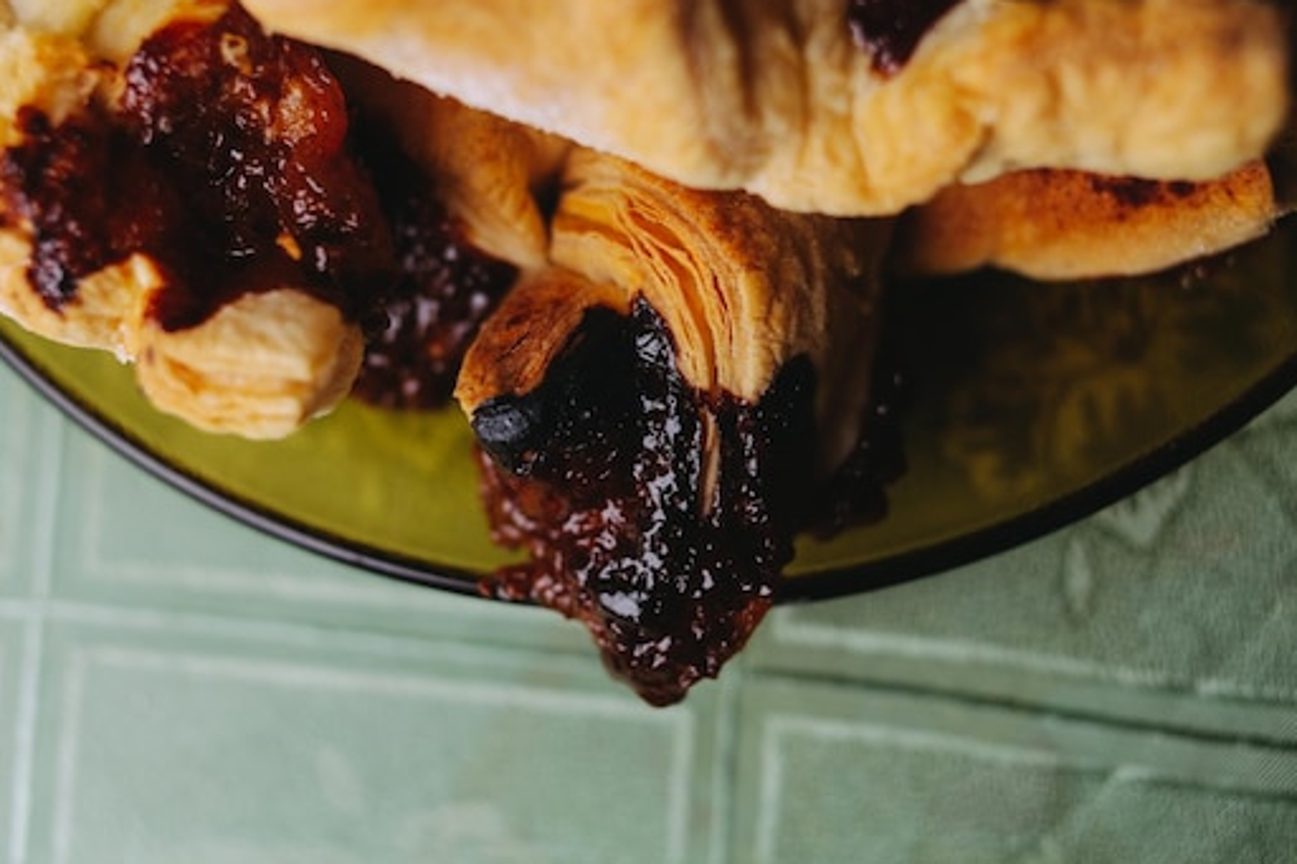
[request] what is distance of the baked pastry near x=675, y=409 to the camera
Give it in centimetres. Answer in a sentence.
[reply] From the viewpoint of this photo, the baked pastry near x=675, y=409 is 27.0cm away.
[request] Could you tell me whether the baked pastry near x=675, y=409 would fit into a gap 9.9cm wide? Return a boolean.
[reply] True
